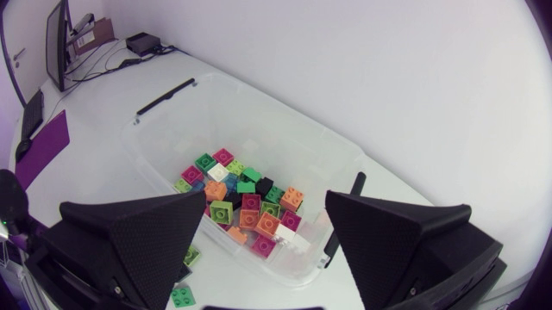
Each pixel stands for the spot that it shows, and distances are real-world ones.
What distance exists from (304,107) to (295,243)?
0.36 m

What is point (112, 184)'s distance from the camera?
32.2 centimetres

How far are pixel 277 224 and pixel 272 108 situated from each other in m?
0.18

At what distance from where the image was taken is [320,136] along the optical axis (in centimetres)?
25.3

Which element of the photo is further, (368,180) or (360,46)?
(368,180)

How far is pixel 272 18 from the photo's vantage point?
42.9cm

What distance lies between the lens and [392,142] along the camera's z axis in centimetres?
42.4

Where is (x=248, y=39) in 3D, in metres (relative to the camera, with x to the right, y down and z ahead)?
(-0.056, -0.310, 0.511)

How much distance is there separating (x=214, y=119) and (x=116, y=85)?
1.745ft

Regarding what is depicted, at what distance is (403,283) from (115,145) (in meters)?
0.55

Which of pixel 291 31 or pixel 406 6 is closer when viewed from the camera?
pixel 406 6

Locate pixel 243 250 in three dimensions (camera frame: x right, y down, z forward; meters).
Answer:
(-0.020, 0.086, 0.143)

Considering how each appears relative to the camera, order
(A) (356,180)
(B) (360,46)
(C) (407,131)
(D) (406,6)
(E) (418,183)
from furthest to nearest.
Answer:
(E) (418,183)
(C) (407,131)
(B) (360,46)
(D) (406,6)
(A) (356,180)

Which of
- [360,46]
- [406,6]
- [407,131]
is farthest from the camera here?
[407,131]

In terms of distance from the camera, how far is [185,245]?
75 millimetres

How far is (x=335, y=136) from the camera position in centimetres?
24.8

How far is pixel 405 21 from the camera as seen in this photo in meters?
0.25

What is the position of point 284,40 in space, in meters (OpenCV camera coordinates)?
(0.041, -0.268, 0.453)

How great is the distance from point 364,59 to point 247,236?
424mm

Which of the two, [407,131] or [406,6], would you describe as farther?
[407,131]

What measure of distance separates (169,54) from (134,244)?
0.88m

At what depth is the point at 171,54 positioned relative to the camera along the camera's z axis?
705 mm

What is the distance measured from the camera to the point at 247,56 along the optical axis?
55.4 cm
